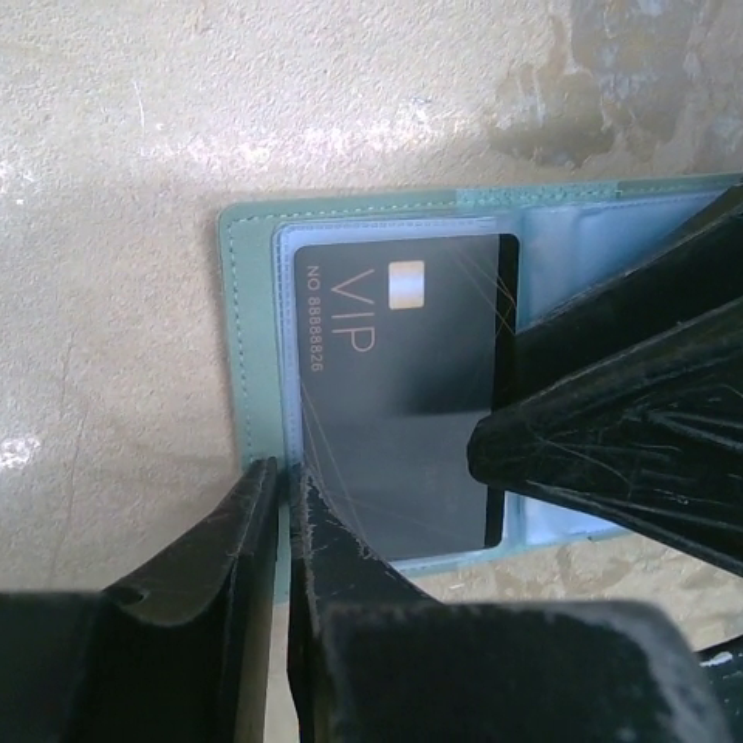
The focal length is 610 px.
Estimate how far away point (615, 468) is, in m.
0.117
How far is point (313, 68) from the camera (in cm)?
13.4
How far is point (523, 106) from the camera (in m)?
0.148
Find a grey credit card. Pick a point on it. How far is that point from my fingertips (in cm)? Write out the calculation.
Where the fingertips would meet: pixel (283, 476), depth ≈ 14.8 cm
Grey credit card: pixel (404, 321), depth ≈ 14.6 cm
Forward = object depth − fingertip depth = 14.6 − 14.8 = -0.2 cm
Right of the fingertips ≈ 2.9 cm
Down from the fingertips ≈ -3.8 cm
Straight-line distance = √(forward² + right² + down²) = √((-0.2)² + 2.9² + (-3.8)²) = 4.8 cm
